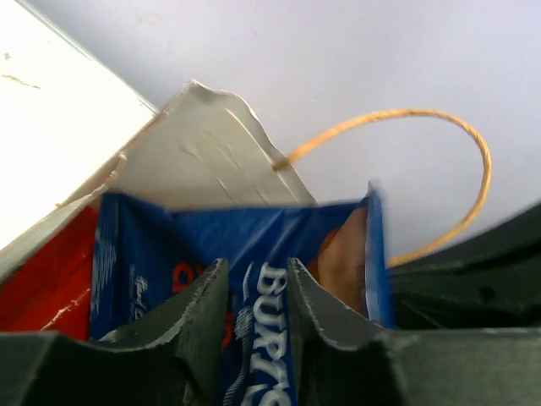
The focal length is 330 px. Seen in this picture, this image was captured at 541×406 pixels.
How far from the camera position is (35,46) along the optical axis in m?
0.380

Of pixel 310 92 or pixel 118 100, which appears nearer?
pixel 118 100

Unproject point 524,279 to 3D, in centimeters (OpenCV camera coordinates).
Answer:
(11.6, 3.4, 15.2)

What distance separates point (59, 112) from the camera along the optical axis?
1.215ft

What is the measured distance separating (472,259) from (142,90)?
505mm

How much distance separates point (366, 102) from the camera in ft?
1.608

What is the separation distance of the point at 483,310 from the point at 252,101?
1.423ft

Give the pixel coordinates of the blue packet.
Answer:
(169, 245)

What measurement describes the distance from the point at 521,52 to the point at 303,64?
272mm

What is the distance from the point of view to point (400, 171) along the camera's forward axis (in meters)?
0.571

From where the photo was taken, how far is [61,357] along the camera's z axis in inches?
1.27

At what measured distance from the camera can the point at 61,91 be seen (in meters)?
0.380

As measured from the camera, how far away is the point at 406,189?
1.958ft

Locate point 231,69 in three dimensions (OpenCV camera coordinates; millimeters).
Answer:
(-65, -197, 477)

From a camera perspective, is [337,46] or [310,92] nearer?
[337,46]

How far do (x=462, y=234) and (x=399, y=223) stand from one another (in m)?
0.117

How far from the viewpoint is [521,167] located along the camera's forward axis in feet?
1.731

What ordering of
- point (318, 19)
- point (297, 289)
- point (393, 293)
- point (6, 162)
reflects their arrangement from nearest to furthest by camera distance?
point (297, 289) → point (393, 293) → point (6, 162) → point (318, 19)
